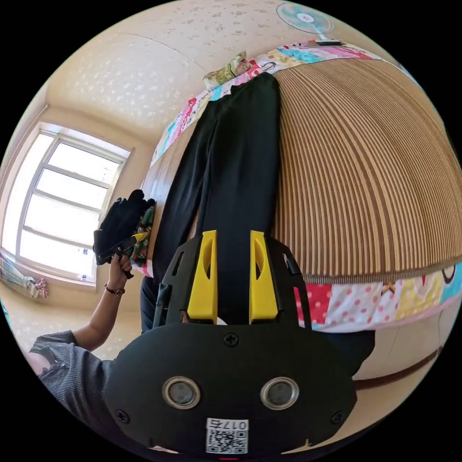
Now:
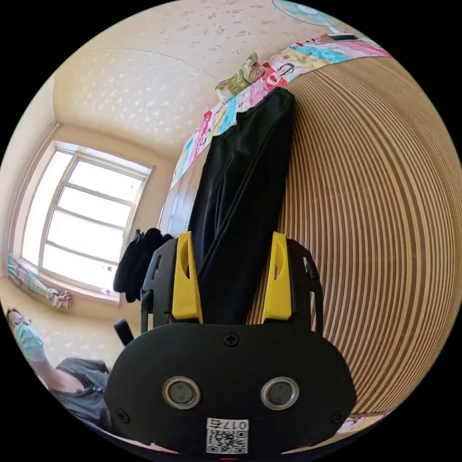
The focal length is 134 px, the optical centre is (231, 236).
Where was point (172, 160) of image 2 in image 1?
[151, 143]
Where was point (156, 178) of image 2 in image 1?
[133, 161]
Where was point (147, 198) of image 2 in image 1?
[125, 180]
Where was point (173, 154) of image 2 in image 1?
[153, 138]
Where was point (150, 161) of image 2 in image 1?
[130, 143]
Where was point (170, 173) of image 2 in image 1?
[149, 154]
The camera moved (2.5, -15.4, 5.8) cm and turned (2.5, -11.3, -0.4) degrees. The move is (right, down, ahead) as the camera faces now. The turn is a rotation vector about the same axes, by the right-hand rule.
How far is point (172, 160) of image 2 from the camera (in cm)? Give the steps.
Match in image 1: (151, 143)
Lens distortion: too large to triangulate
Estimated depth ≈ 156.8 cm
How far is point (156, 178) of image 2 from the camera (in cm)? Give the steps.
Match in image 1: (133, 161)
Lens distortion: too large to triangulate
Estimated depth ≈ 146.8 cm
